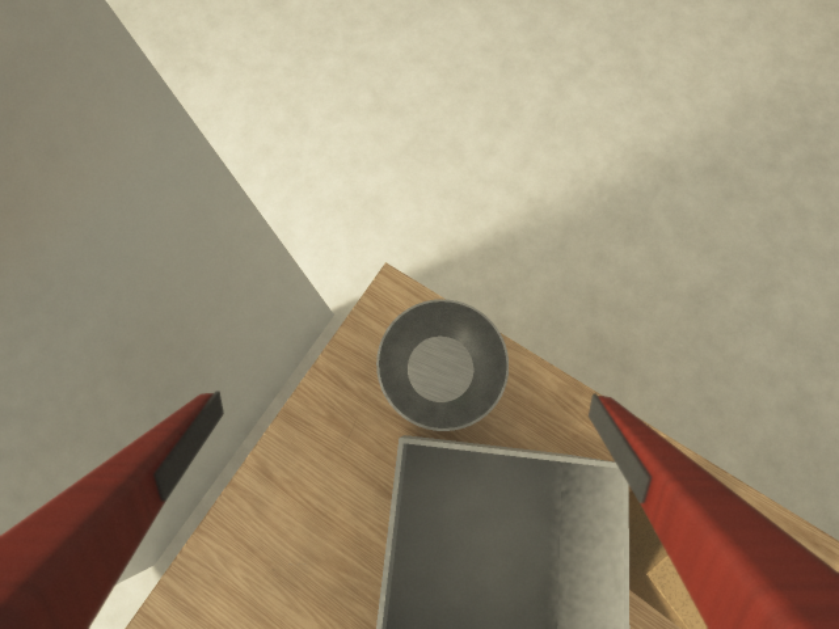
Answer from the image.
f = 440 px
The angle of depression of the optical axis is 75°.
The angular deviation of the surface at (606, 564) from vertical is 0°.
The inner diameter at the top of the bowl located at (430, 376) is 0.110 m.
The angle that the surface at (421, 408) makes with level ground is 50°.
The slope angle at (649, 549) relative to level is 90°.
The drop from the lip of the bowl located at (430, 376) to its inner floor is 0.039 m.
